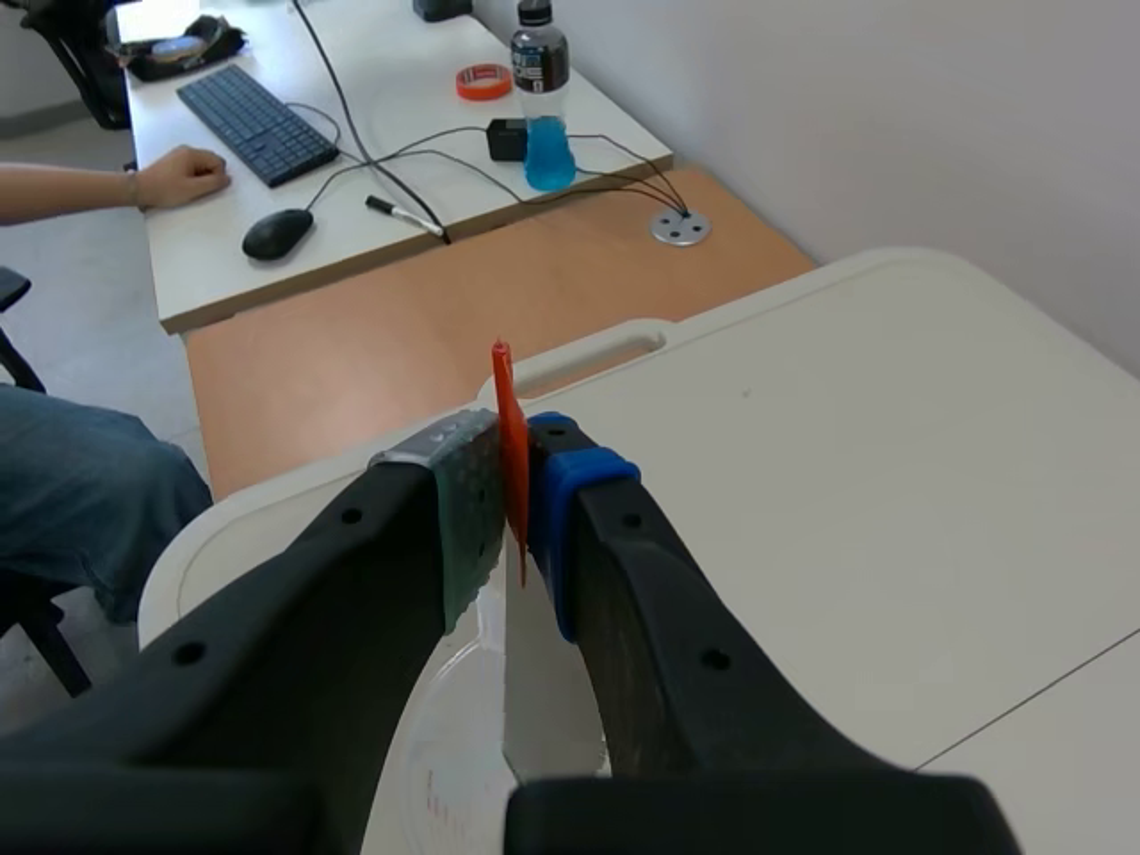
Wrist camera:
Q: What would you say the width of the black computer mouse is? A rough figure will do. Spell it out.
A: Five centimetres.
